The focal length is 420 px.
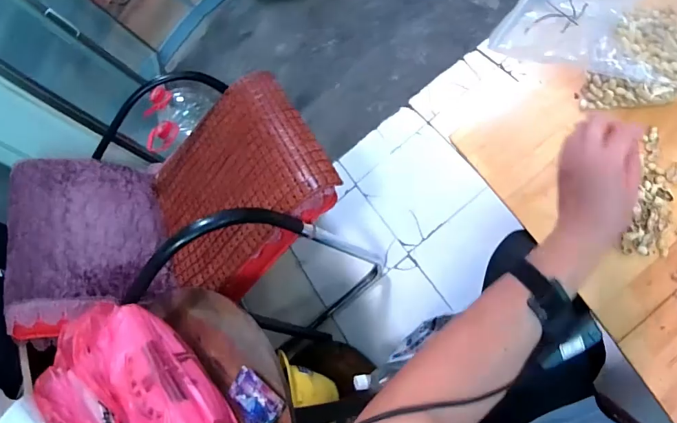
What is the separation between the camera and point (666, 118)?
46.9 centimetres

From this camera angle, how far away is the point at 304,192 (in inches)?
34.56

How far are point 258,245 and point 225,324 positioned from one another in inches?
9.16

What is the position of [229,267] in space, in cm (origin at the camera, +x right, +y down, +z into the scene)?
(-25.1, 12.2, 93.9)

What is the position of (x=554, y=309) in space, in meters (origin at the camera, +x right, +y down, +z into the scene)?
(0.194, 0.090, 0.341)

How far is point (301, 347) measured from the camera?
128.7 centimetres

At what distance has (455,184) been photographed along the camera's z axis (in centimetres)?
121.0

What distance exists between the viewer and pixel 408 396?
33.6cm

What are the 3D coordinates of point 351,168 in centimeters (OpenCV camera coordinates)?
(4.4, -14.6, 143.7)

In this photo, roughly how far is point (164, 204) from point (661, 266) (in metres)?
1.178

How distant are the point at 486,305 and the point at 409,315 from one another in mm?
852

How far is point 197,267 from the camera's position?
0.988 metres

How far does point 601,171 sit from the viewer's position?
0.341 meters

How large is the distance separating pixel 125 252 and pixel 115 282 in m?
0.099

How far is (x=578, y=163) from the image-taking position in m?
0.357

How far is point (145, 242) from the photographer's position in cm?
100.6
